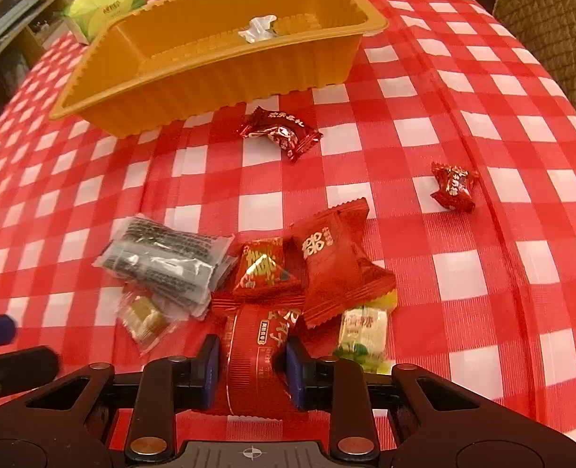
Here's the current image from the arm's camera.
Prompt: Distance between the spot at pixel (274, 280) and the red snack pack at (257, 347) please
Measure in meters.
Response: 0.050

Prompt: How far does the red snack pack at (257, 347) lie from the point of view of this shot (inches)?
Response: 5.0

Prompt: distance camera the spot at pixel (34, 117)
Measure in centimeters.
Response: 40.4

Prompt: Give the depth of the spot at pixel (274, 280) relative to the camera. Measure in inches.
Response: 6.8

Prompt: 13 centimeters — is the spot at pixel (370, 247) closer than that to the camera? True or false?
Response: False.

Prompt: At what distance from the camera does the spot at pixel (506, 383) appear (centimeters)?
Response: 14.3

